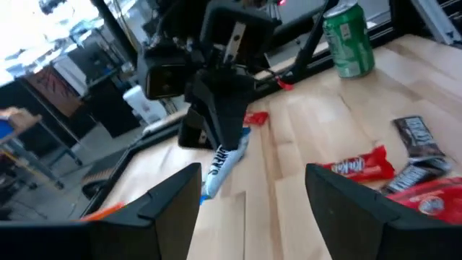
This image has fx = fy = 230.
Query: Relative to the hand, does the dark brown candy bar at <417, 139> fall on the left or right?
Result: right
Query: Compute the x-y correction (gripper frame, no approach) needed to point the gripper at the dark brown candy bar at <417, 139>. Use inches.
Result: right 7.6 in / down 1.6 in
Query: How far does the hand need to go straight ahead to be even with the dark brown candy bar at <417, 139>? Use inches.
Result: approximately 5.6 in
